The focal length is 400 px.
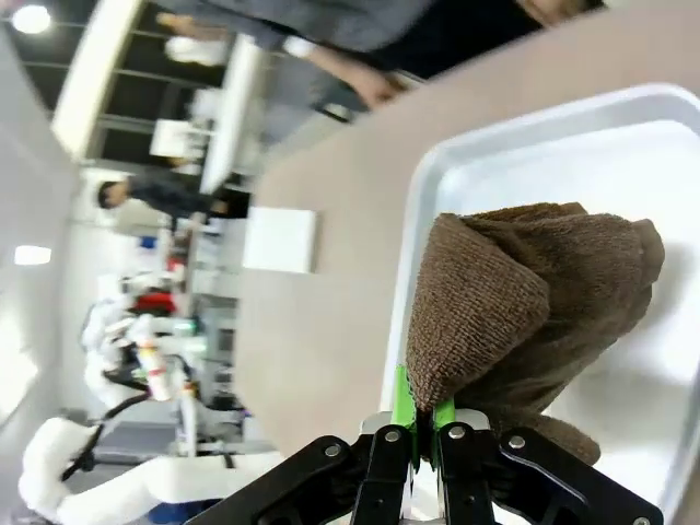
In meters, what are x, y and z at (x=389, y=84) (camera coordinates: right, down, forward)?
(0.081, -0.333, 0.645)

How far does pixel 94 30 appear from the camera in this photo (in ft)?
12.951

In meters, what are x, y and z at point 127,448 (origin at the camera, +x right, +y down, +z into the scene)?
(-2.746, 2.213, 4.216)

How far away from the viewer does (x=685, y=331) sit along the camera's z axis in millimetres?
172

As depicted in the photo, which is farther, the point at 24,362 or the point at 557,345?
the point at 24,362

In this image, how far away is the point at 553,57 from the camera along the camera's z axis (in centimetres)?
27.3

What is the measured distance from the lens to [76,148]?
431.5 cm

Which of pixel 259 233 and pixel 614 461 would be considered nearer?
pixel 614 461

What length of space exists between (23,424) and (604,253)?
187.21 inches

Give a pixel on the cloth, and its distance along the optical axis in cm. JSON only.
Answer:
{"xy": [525, 296], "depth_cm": 10.6}

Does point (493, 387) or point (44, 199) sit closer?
point (493, 387)

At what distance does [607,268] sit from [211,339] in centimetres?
228.3

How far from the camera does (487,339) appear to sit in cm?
10.8

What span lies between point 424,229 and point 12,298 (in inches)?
158.89

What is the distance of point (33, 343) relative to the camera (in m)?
3.449

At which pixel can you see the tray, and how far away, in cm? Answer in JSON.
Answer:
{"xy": [492, 153], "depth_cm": 33.0}

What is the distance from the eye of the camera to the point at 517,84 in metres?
0.310

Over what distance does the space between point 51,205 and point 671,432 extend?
17.163ft

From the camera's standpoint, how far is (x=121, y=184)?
2233 millimetres
